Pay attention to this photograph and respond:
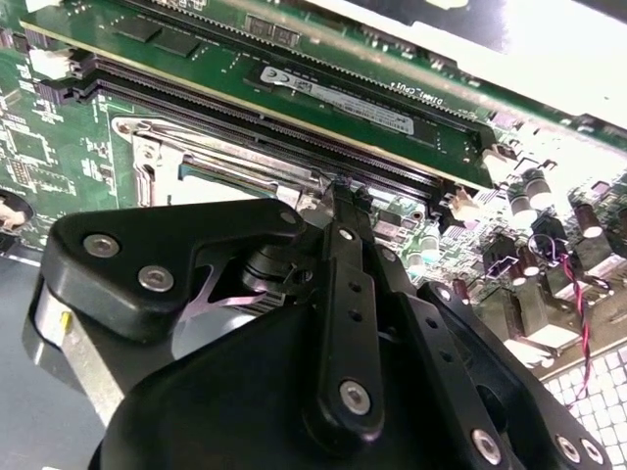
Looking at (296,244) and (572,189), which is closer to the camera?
(296,244)

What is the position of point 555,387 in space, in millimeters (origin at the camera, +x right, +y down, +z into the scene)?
(109, 69, 172)

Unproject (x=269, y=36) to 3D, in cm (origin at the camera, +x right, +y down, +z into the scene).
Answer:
(-1.3, -6.2, 12.1)

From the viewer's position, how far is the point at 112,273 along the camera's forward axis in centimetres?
6.9

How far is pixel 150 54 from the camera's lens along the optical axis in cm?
10.3

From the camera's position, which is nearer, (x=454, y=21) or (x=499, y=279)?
(x=454, y=21)

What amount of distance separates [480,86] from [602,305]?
110 millimetres

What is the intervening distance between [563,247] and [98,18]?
17.3cm

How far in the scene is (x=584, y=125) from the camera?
4.98 inches

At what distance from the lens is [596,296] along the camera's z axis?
162 millimetres

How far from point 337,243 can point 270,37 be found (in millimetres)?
68

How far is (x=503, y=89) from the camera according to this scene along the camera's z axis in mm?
121

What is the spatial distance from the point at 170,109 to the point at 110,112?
29 millimetres

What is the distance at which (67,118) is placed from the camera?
158mm

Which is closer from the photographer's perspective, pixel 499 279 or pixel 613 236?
pixel 613 236

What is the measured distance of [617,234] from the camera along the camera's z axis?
0.151m

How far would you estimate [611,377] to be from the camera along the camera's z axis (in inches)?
5.87

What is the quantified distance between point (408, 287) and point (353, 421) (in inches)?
2.38

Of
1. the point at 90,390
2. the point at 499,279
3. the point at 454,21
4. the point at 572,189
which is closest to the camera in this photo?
the point at 454,21

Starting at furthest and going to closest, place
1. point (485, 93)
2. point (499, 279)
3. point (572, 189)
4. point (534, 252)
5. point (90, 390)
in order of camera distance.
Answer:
point (499, 279), point (534, 252), point (572, 189), point (485, 93), point (90, 390)

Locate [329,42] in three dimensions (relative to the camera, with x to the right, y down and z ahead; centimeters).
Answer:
(0.6, -5.9, 11.9)

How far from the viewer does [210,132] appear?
0.147 meters

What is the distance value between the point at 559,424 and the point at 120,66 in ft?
0.530
